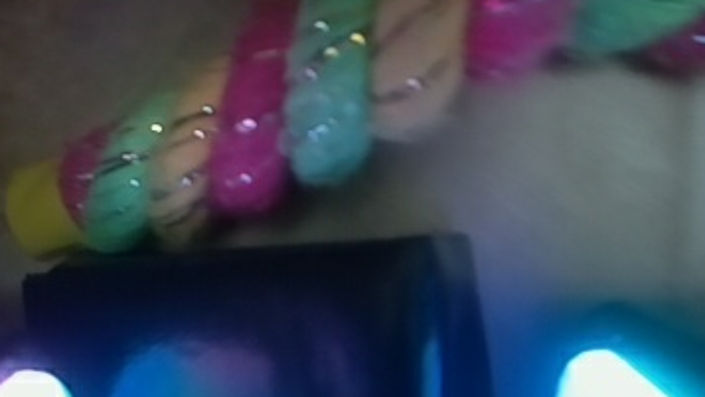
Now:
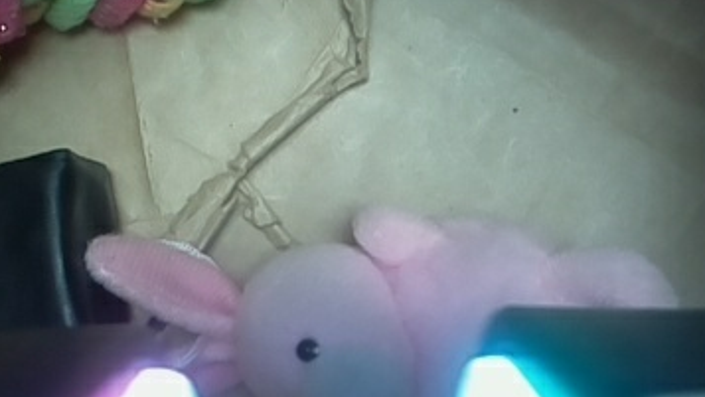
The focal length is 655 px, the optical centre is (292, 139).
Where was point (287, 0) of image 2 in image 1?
out of view
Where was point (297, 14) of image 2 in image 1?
out of view
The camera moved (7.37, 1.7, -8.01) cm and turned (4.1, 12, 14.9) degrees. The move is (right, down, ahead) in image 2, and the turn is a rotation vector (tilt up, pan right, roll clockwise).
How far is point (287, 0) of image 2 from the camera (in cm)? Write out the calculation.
In image 1: out of view, so can't triangulate
Depth by eye ≈ 17.0 cm
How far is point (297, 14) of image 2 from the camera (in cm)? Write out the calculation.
In image 1: out of view, so can't triangulate
Depth by eye ≈ 17.0 cm
